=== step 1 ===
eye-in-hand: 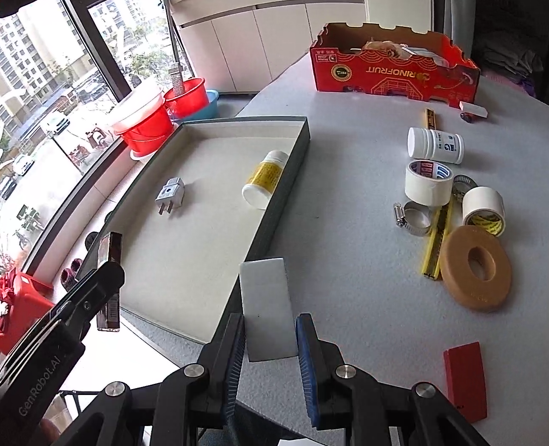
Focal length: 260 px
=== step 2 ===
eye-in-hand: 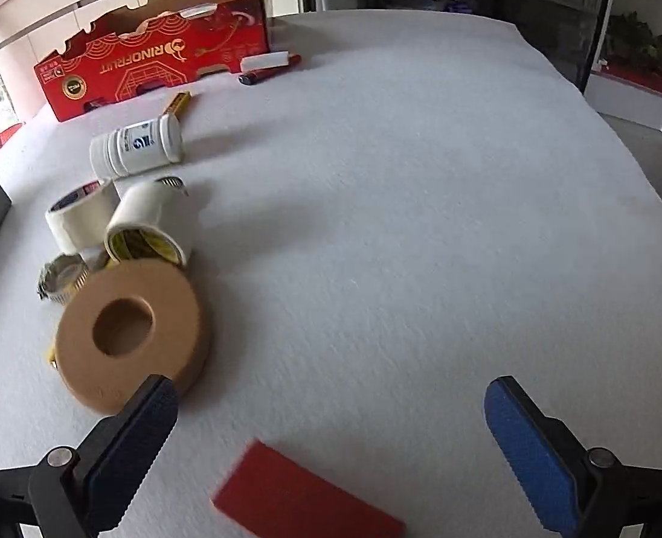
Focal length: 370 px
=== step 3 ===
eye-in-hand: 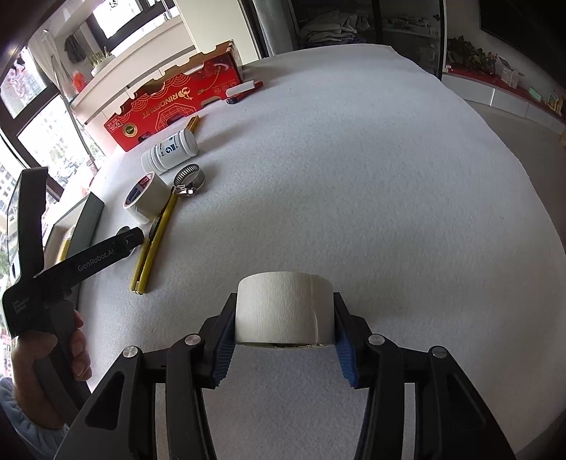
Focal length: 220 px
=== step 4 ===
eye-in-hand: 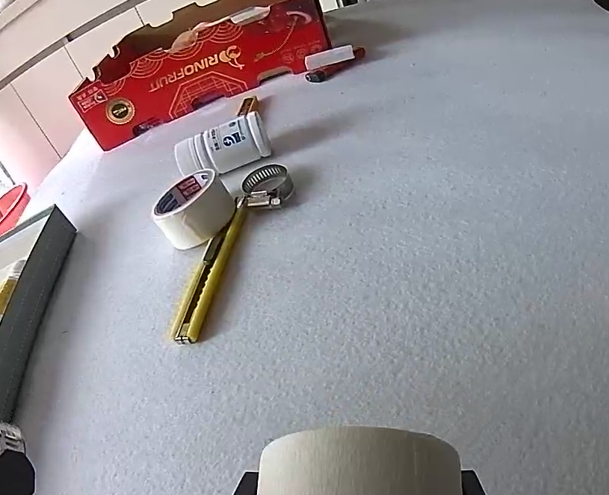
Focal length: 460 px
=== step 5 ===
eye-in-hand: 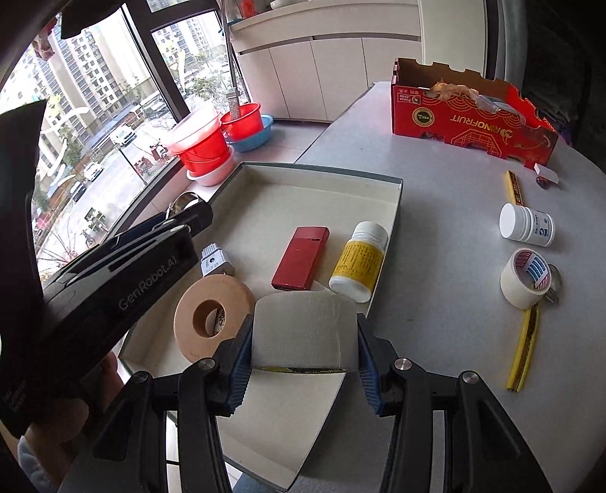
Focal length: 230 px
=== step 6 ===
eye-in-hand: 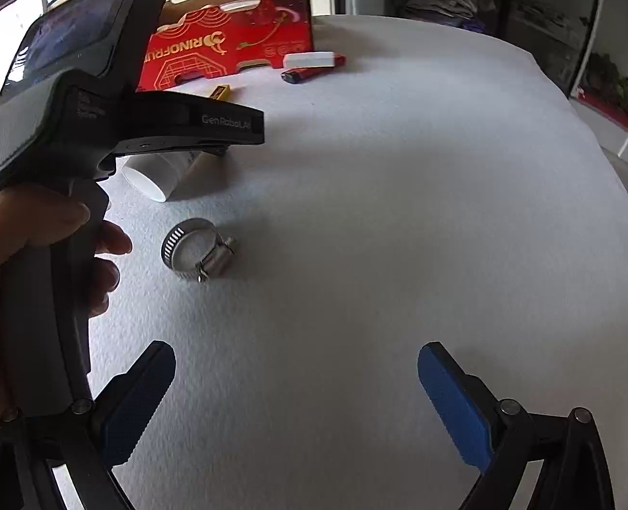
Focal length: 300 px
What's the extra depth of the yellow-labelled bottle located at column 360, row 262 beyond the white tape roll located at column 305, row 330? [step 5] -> 9.0 centimetres.
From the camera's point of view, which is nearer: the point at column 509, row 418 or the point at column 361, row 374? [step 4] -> The point at column 509, row 418.
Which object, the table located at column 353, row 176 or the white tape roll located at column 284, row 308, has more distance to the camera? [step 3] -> The table.
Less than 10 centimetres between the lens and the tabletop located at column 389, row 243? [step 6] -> No.
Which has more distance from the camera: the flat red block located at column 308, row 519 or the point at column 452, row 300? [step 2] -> The point at column 452, row 300.
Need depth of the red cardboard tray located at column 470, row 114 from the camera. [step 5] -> 22.1 centimetres.
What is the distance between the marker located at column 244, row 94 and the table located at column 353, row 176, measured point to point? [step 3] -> 26.3 centimetres.
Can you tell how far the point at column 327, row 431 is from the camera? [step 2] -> 14.3 centimetres.
